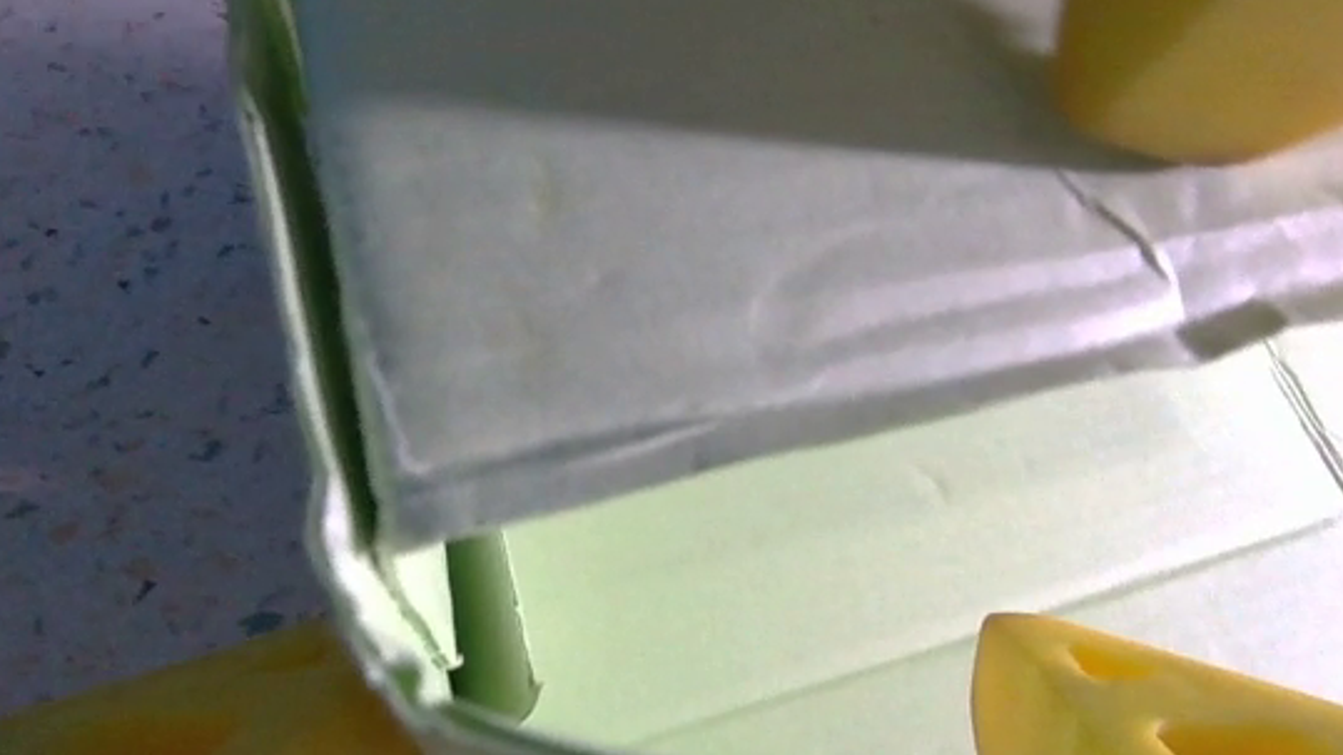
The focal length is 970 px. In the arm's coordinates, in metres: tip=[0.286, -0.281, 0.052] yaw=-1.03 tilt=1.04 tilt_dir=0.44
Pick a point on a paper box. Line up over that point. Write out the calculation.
Paper box: pixel (698, 237)
Spot straight below the gripper: (698, 666)
Gap right in the picture ≈ -0.009 m
Gap up in the picture ≈ 0.010 m
Picture right, in the arm's axes = (cos(yaw), sin(yaw)) = (cos(-1.03), sin(-1.03)) = (0.515, -0.857)
Picture up, in the arm's axes = (-sin(yaw), cos(yaw)) = (0.857, 0.515)
Move = gap right × picture right + gap up × picture up = -0.009 × (0.515, -0.857) + 0.010 × (0.857, 0.515) = (0.004, 0.013) m
Target = tip + move = (0.286, -0.281) + (0.004, 0.013) = (0.290, -0.268) m
Length of the move = √(0.004² + 0.013²) = 0.014 m
Lined up before moving (within 0.02 m)? 0.014 < 0.02, so yes
